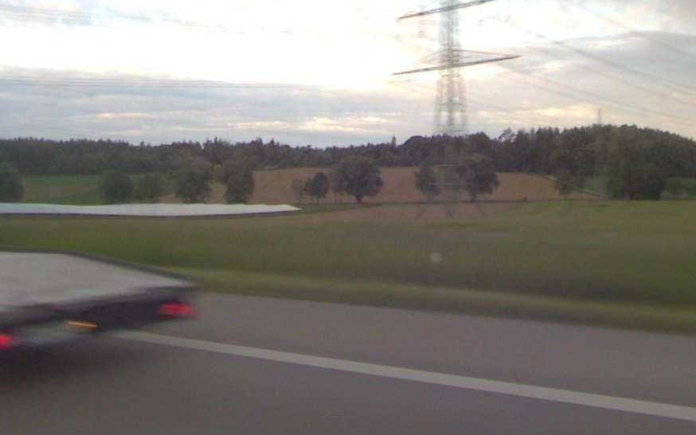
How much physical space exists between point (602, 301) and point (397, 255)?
3.71m

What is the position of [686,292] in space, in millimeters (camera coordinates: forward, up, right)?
(9986, -953, 4452)

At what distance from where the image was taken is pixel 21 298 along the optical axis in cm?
582

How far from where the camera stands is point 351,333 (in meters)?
8.32

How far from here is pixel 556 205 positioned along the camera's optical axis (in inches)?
722

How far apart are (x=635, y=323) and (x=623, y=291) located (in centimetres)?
223

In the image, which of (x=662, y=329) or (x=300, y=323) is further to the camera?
(x=300, y=323)

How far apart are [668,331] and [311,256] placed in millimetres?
7184

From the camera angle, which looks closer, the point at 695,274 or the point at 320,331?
the point at 320,331

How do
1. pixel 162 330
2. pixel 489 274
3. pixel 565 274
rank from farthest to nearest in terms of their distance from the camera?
pixel 489 274
pixel 565 274
pixel 162 330

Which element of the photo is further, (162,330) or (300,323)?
(300,323)

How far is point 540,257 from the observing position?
41.1ft

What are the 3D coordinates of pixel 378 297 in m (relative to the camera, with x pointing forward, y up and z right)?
(10.48, -1.02, 0.43)

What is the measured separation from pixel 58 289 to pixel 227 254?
8998 mm

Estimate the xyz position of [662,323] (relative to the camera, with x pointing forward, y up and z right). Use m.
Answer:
(8.24, -1.10, 3.40)

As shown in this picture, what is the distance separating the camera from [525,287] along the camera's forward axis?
11.4 m

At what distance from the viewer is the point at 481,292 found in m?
11.6

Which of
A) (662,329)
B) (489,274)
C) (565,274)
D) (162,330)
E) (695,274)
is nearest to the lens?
(162,330)

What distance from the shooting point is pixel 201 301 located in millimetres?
6124

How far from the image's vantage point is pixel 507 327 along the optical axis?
27.9 feet

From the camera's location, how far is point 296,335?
27.0 ft

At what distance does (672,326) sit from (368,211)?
13530 millimetres

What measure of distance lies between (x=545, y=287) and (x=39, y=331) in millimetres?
7504
